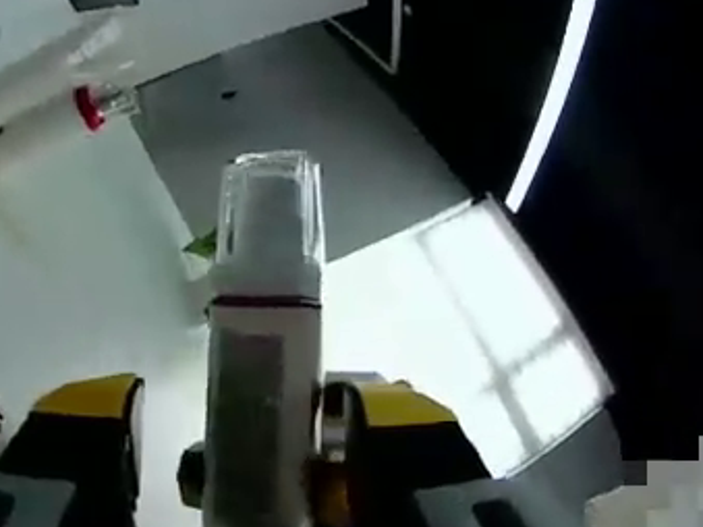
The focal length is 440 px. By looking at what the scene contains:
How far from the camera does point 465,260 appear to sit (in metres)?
2.851

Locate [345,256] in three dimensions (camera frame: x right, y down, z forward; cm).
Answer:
(-3.9, -4.6, 281.2)

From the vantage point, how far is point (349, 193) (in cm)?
301.3

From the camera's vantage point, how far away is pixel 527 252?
2.847 meters

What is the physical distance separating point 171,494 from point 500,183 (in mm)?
3020

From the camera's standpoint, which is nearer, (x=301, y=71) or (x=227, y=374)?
(x=227, y=374)

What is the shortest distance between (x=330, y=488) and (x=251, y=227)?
76 millimetres

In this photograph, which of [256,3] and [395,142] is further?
[395,142]

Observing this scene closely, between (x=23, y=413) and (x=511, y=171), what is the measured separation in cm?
315.2

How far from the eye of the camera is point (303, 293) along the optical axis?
11.4 cm

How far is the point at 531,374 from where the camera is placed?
2514mm

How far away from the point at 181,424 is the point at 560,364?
8.297 ft

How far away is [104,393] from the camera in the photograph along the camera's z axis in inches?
3.63

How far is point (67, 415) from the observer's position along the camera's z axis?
3.15 inches

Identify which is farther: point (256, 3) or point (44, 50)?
point (256, 3)

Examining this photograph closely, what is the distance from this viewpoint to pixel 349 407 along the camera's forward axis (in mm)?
108

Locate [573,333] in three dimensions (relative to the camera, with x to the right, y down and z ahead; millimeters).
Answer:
(1494, 504, 2635)

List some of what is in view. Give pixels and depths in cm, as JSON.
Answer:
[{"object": "red-collared bottle", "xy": [96, 102], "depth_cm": 29.6}, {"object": "white tube", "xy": [21, 98], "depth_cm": 25.1}]
